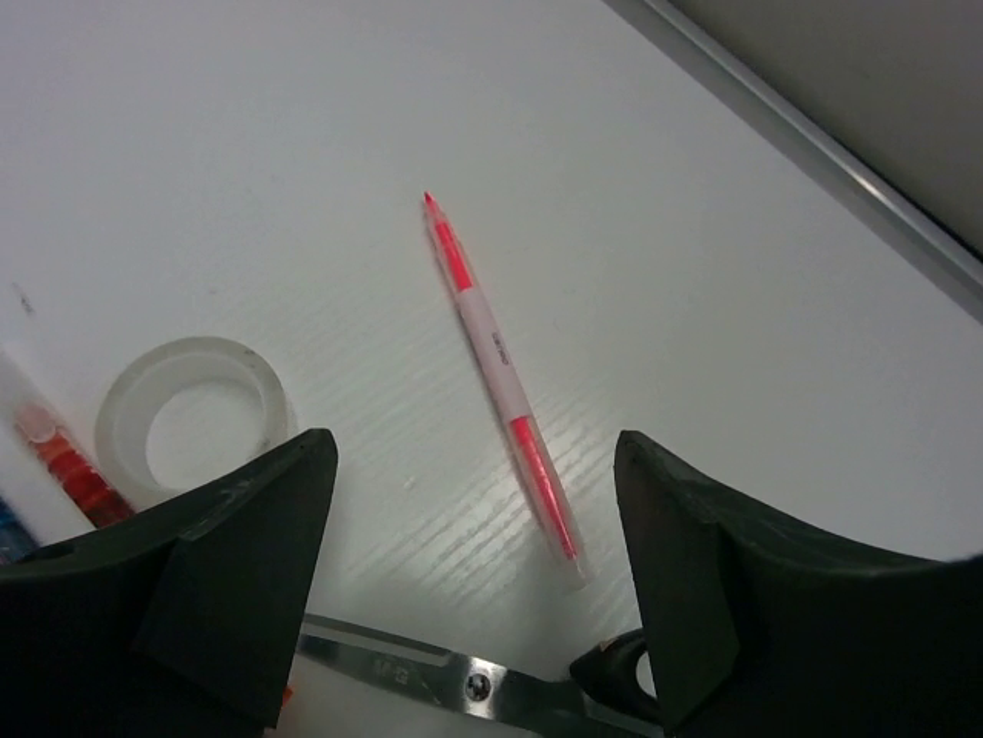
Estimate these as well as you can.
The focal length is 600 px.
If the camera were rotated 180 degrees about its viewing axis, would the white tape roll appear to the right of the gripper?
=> yes
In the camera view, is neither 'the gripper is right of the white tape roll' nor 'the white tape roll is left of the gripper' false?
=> yes
